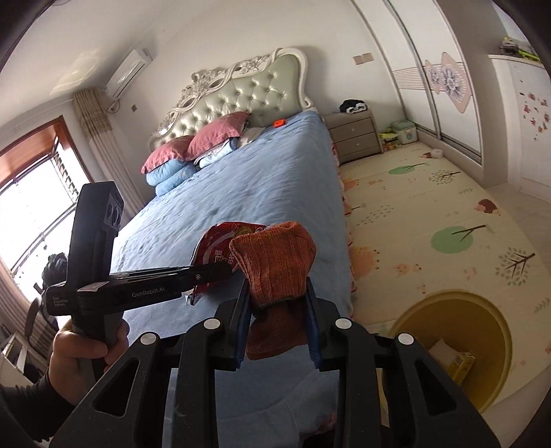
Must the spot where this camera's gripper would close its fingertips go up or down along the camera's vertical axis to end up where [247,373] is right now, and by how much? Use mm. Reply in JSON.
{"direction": "down", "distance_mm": 83}

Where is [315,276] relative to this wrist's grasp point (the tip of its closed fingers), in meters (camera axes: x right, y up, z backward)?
(0.062, -0.031, -0.187)

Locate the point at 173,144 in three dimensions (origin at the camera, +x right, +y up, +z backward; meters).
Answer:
(-0.972, 0.840, -1.747)

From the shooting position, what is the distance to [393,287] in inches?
25.75

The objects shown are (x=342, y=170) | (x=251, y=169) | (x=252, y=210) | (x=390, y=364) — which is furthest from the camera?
(x=342, y=170)

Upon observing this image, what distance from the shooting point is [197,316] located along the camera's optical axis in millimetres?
212

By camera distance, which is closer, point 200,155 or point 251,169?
point 251,169

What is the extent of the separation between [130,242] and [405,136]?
2.179 meters

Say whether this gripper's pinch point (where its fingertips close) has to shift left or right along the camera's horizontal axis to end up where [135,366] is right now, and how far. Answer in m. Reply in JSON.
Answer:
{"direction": "left", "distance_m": 0.049}

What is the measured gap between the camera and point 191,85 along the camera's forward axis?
1.751m

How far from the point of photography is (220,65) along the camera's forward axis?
1.625 m

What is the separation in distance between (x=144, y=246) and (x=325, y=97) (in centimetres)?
195.5

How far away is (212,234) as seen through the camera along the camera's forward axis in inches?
7.67

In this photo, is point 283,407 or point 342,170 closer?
point 283,407

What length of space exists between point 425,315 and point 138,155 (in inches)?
129.62

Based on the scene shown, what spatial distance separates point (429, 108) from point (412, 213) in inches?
38.18

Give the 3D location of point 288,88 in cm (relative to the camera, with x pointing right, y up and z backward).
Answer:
(13.1, 130.8, -161.2)

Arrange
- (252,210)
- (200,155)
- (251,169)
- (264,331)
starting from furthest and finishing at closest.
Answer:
(200,155) → (251,169) → (252,210) → (264,331)

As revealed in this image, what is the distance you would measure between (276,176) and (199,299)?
0.372 metres

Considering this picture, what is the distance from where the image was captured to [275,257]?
0.393ft

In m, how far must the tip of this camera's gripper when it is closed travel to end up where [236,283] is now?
0.104

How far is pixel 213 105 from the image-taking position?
1.845 meters

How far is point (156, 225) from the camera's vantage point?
79.4 cm

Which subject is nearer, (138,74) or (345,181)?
(345,181)

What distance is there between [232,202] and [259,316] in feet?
1.383

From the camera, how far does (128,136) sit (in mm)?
2265

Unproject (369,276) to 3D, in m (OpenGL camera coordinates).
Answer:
(0.368, -0.171, -0.748)
